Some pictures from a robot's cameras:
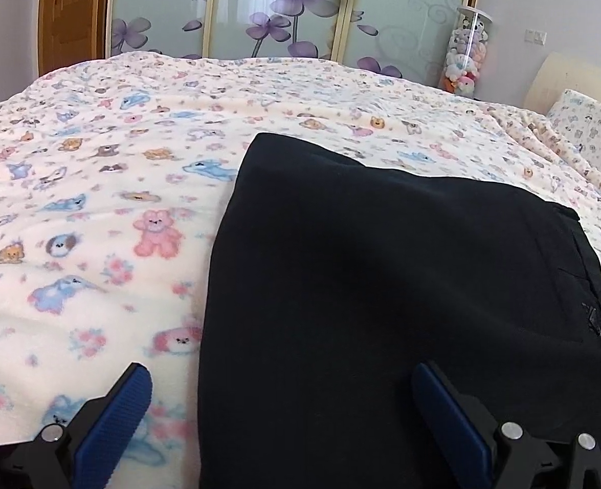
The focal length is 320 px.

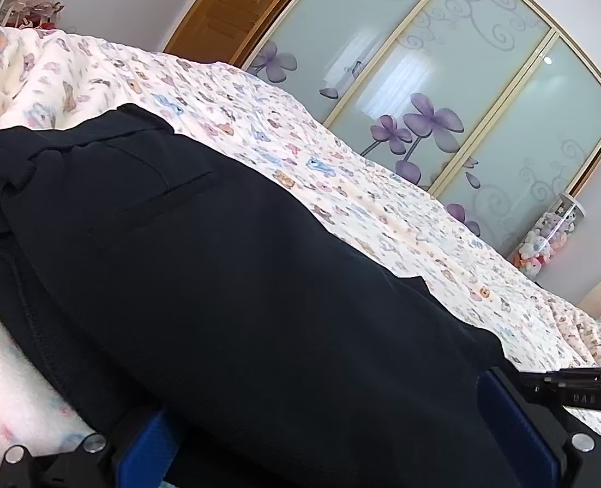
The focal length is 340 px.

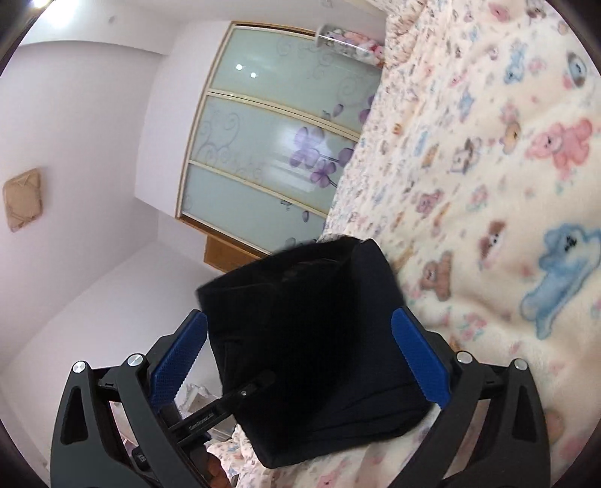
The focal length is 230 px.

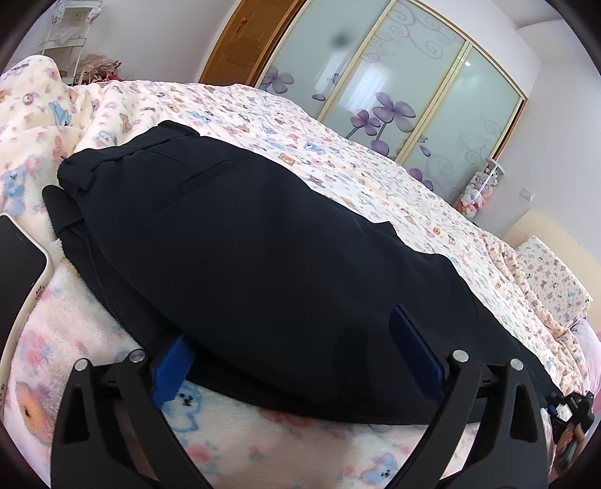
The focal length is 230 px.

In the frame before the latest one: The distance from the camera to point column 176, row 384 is 7.0 centimetres.
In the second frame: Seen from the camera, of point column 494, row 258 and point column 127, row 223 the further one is point column 494, row 258.
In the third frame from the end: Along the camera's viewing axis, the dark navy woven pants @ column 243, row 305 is 12.8 centimetres out.
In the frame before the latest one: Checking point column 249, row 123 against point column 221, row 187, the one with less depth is point column 249, row 123.
